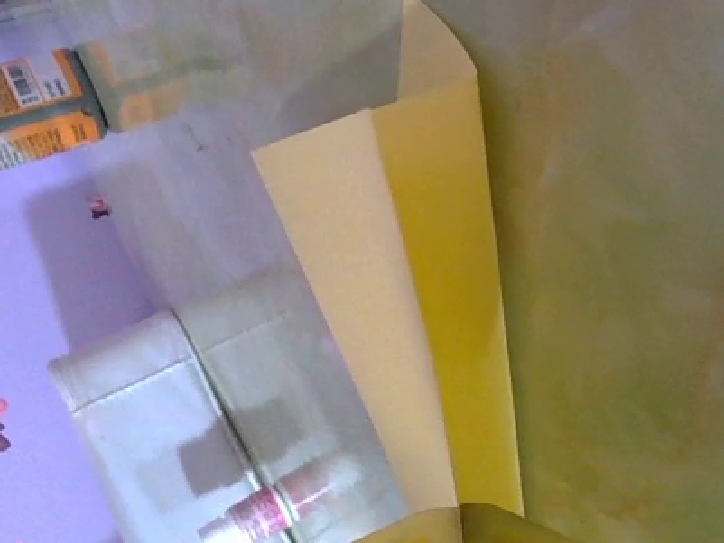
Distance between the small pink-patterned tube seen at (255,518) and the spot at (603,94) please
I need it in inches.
16.3
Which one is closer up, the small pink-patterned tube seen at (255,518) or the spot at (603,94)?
spot at (603,94)
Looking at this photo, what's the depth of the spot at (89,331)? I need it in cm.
76.6
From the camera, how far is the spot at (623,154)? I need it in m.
0.066
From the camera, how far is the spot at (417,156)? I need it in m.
0.079
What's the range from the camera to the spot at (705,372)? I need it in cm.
6.8
